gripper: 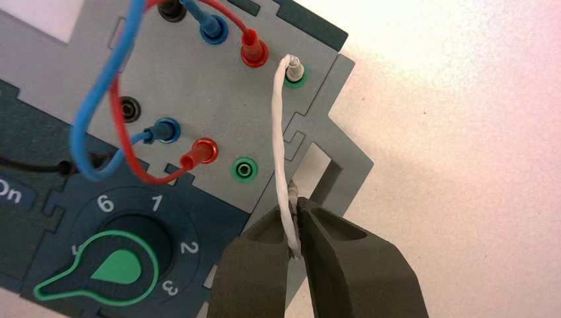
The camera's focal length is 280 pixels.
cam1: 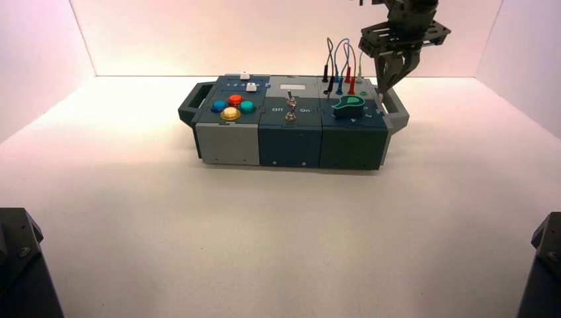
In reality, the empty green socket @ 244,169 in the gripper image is 0.5 inches wide.
